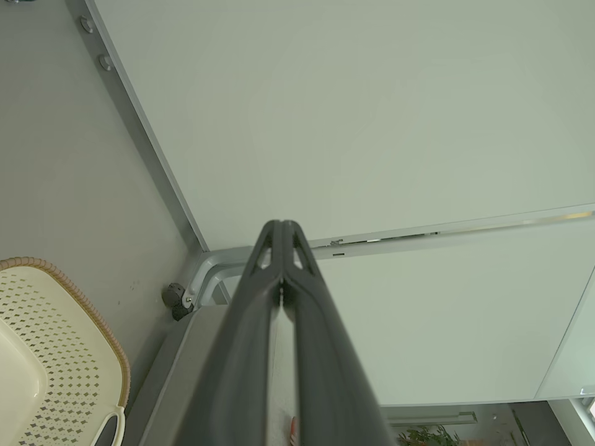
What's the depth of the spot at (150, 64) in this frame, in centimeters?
63.5 centimeters
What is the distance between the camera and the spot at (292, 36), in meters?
0.600 meters
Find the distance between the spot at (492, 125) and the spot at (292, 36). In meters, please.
0.478 meters
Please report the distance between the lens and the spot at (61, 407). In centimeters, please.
43.7 centimeters
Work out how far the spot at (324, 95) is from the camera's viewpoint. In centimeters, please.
66.7 centimeters
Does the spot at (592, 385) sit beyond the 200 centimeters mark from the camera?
no
